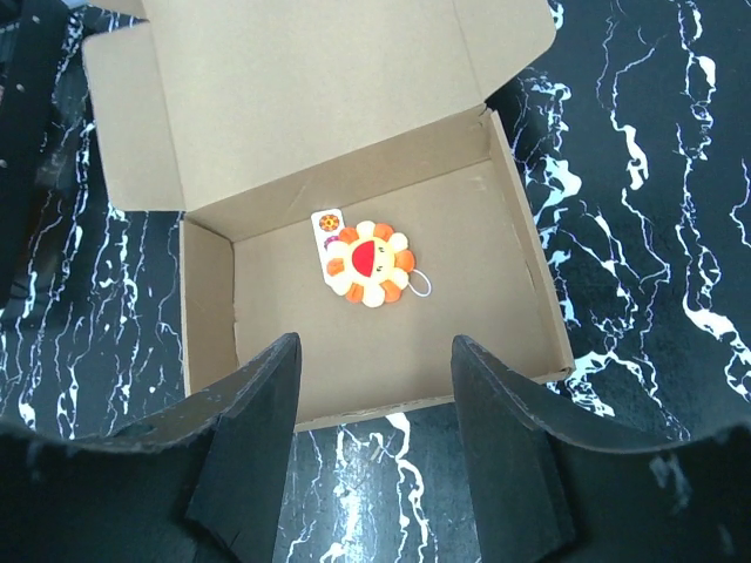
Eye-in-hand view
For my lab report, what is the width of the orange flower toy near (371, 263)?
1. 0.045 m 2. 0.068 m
2
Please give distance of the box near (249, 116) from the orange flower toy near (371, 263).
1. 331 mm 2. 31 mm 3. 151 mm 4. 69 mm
3
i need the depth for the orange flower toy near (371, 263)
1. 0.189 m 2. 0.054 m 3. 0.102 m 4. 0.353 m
4
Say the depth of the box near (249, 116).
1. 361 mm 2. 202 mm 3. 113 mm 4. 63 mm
1
